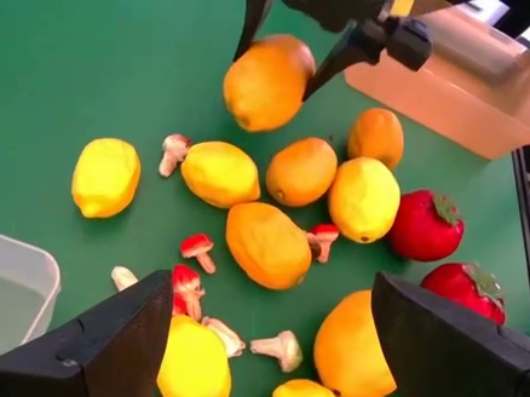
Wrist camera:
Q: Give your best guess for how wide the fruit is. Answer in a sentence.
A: To fit around the fruit, the fingers should spread 0.087 m.
